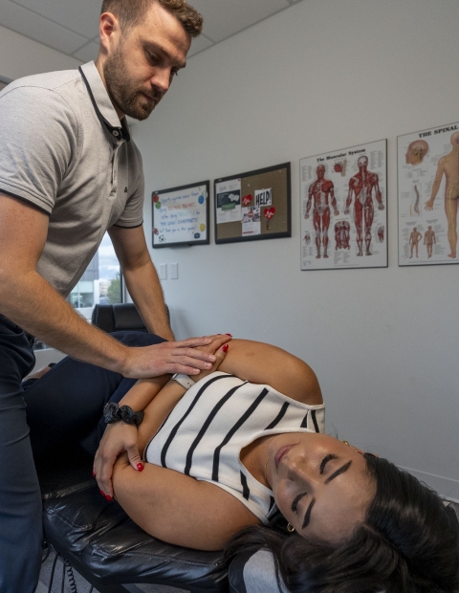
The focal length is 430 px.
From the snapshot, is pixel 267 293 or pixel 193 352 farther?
pixel 267 293

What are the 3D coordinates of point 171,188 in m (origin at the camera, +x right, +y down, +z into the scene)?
(-0.47, -0.87, 3.45)

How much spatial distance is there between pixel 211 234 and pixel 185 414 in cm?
227

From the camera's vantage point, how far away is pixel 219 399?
1.07 meters

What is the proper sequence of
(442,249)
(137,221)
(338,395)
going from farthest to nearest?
(338,395) > (442,249) > (137,221)

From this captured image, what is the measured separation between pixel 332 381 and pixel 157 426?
5.39 ft

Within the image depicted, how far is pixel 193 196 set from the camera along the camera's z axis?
3.31 metres

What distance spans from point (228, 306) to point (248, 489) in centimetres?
219

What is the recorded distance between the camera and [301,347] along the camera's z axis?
271 centimetres

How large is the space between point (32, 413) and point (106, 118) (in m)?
0.87

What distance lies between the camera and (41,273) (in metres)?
1.21

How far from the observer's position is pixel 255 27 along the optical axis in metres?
2.90

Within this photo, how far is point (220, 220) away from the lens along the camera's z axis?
3133mm

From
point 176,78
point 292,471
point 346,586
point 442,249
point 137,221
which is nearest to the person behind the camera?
point 346,586

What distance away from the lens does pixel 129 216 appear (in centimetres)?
158

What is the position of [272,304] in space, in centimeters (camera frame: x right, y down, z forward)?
(28, 5, 285)

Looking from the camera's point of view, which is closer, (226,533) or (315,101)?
(226,533)

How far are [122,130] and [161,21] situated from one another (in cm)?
32

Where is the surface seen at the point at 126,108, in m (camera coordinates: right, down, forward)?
(-0.31, -0.57, 1.29)

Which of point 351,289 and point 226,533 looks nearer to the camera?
point 226,533

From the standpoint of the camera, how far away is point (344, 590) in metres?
0.73

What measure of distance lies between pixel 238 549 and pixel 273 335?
2.02m

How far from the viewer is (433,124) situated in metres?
2.18
